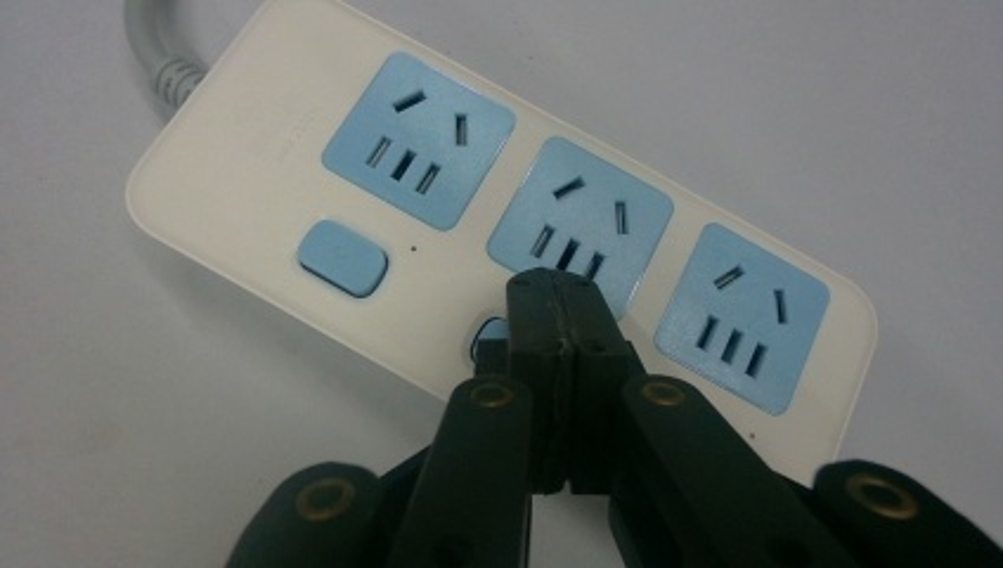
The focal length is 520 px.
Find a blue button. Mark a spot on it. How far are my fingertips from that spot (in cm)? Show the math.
Where the fingertips would meet: at (540, 323), depth: about 11.2 cm
Blue button: at (344, 256), depth: about 10.9 cm
Forward = object depth - fingertip depth = 10.9 - 11.2 = -0.3 cm
Right of the fingertips: about -4.2 cm
Down from the fingertips: about -1.4 cm
Straight-line distance = sqrt(forward^2 + right^2 + down^2) = sqrt((-0.3)^2 + (-4.2)^2 + (-1.4)^2) = 4.4 cm
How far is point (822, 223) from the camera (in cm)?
15.4
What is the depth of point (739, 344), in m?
0.114
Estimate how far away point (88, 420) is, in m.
0.126
